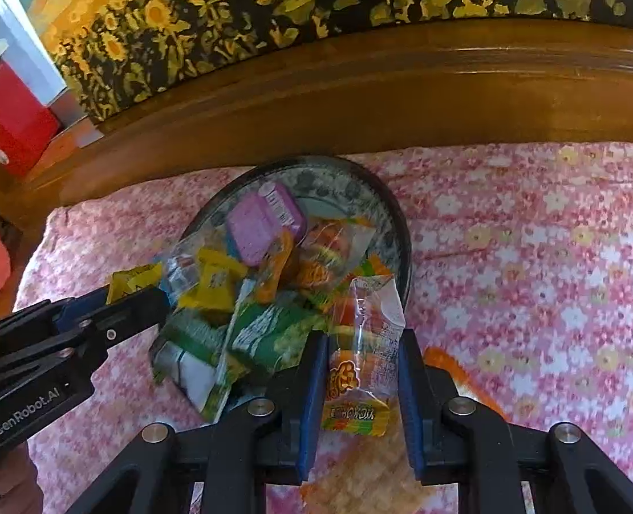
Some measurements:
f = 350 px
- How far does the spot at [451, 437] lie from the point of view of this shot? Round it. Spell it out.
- seven centimetres
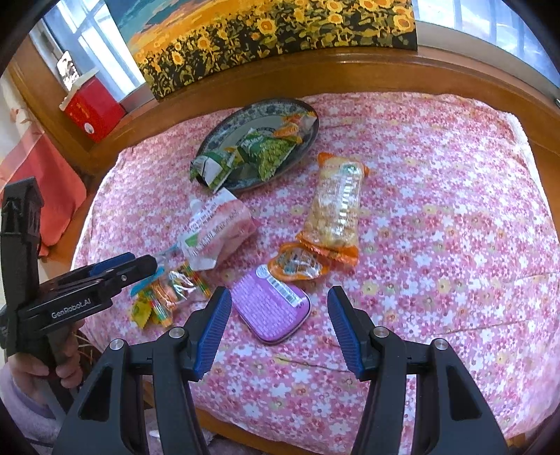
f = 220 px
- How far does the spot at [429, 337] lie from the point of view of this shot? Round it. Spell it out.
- eleven centimetres
